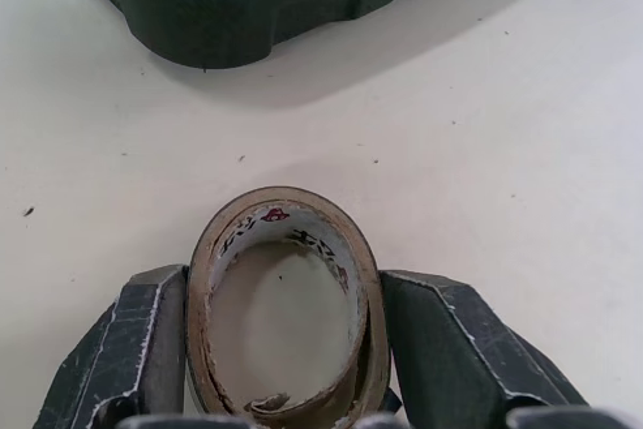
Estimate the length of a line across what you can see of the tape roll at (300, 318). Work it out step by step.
Real span: about 3.9 cm
Edge pixels: (187, 318), (384, 318)
Span in pixels = 384 - 187 = 197 px
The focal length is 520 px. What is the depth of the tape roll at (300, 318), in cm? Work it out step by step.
Depth = focal length * real span / span in pixels = 520 * 3.9 / 197 = 10.3 cm
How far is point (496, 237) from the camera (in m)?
0.131
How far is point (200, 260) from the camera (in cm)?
10.7
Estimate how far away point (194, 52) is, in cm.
13.1
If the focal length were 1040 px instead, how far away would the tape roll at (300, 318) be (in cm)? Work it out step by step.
Depth = focal length * real span / span in pixels = 1040 * 3.9 / 197 = 20.6 cm
